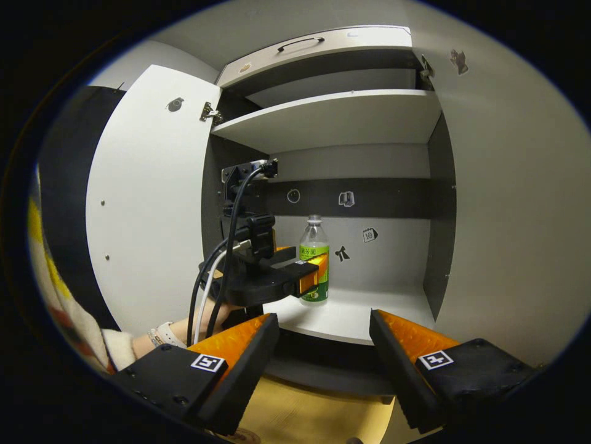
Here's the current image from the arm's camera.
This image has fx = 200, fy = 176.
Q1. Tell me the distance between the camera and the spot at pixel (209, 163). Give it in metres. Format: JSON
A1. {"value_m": 0.410}

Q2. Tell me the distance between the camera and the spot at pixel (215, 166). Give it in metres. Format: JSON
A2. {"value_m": 0.429}

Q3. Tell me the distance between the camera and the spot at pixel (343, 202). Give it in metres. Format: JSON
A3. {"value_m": 0.500}

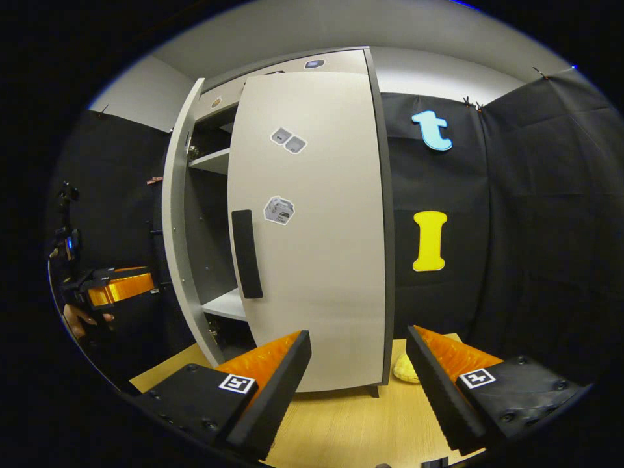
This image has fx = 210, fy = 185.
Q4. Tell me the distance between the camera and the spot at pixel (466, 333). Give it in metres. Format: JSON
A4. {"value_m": 0.815}

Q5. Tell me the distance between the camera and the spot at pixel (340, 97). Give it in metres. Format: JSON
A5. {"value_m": 0.300}

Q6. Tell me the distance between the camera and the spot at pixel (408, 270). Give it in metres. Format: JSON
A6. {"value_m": 0.877}

